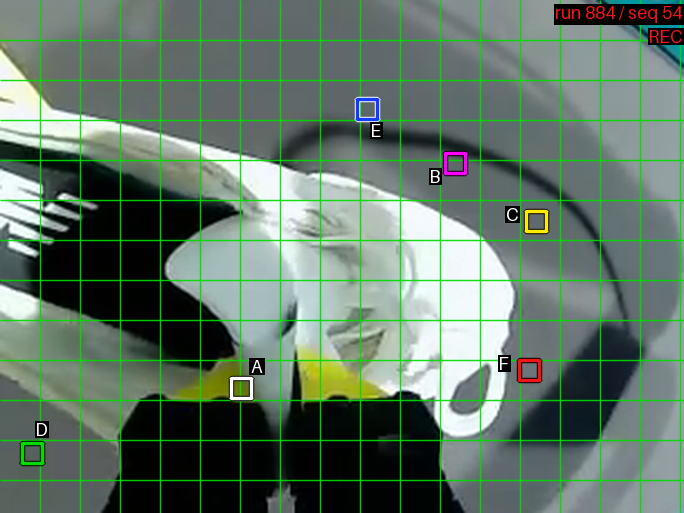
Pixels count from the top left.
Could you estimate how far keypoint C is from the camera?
29.8 centimeters
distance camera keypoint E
24.0 centimeters
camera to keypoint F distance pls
30.9 centimeters
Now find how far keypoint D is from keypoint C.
32.2 centimeters
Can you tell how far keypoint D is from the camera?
18.5 centimeters
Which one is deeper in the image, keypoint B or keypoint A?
keypoint B
